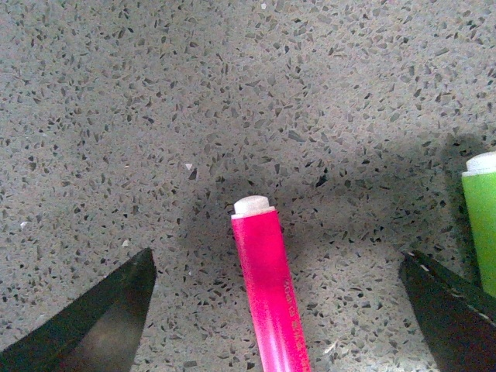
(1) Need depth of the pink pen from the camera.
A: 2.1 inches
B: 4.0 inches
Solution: B: 4.0 inches
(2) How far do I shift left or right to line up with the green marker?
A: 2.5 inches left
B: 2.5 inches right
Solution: B: 2.5 inches right
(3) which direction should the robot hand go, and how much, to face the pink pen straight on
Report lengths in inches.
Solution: 0.0 inches left and 0.4 inches down.
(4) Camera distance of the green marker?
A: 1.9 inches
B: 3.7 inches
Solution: B: 3.7 inches
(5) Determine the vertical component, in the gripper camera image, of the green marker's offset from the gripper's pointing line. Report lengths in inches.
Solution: 0.5 inches up.
